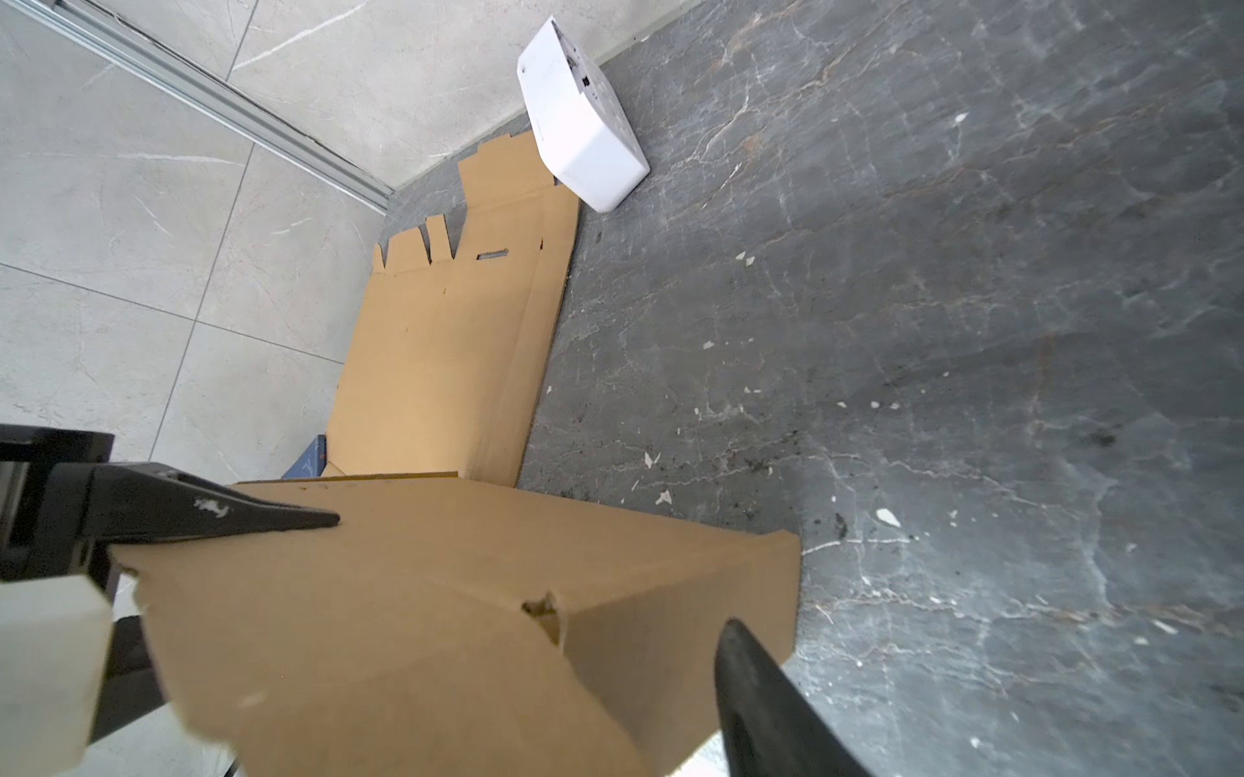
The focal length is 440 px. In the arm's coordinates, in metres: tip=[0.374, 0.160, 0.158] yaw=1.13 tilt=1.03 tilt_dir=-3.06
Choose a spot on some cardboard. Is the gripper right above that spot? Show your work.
Cardboard: at (481, 643)
Where the gripper would land: (655, 626)
Error right in the image ≈ -0.007 m
Error up in the image ≈ 0.001 m
Image right, in the arm's axes = (cos(yaw), sin(yaw)) = (cos(1.13), sin(1.13)) = (0.427, 0.904)
Image up, in the arm's axes = (-sin(yaw), cos(yaw)) = (-0.904, 0.427)
Move = error right × image right + error up × image up = -0.007 × (0.427, 0.904) + 0.001 × (-0.904, 0.427) = (-0.004, -0.006) m
New position = tip + move = (0.374, 0.160) + (-0.004, -0.006) = (0.370, 0.154) m
Length of the move = √((-0.004)² + (-0.006)²) = 0.007 m
Lined up (within 0.02 m)? 0.007 < 0.02, so yes
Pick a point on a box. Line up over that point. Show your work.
Box: at (585, 136)
Where the gripper would land: (655, 626)
Error right in the image ≈ -0.066 m
Error up in the image ≈ 0.259 m
Image right, in the arm's axes = (cos(yaw), sin(yaw)) = (cos(1.13), sin(1.13)) = (0.427, 0.904)
Image up, in the arm's axes = (-sin(yaw), cos(yaw)) = (-0.904, 0.427)
Move = error right × image right + error up × image up = -0.066 × (0.427, 0.904) + 0.259 × (-0.904, 0.427) = (-0.262, 0.051) m
New position = tip + move = (0.374, 0.160) + (-0.262, 0.051) = (0.112, 0.211) m
Length of the move = √((-0.262)² + 0.051²) = 0.267 m
Lined up already (within 0.02 m)? 0.267 ≥ 0.02, so no
